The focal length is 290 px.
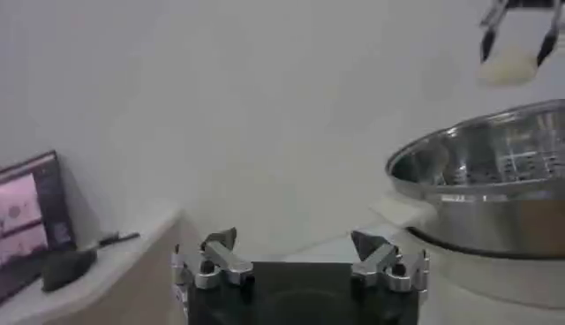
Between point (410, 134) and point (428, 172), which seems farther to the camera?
point (410, 134)

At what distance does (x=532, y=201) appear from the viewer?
24.4 cm

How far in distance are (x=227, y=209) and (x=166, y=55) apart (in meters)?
0.398

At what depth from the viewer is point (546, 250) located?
0.252m

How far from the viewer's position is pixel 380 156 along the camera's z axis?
691mm

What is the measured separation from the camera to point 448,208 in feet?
0.975

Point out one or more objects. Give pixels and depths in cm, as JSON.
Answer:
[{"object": "gripped bun", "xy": [508, 69], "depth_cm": 41.2}]

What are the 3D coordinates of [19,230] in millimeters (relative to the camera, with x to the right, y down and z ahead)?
(-667, 172, 741)

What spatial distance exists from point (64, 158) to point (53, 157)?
0.084 feet

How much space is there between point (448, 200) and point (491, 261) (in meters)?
0.070

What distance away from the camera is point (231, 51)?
0.665 m

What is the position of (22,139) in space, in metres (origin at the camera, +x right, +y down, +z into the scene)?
(-0.654, -0.060, 0.733)

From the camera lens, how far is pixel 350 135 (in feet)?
2.250

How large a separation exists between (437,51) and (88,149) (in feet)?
2.815

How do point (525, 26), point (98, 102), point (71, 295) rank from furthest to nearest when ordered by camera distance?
point (98, 102), point (525, 26), point (71, 295)

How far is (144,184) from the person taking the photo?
73.9 cm

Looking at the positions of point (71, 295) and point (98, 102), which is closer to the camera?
point (71, 295)

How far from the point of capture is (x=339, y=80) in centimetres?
66.2
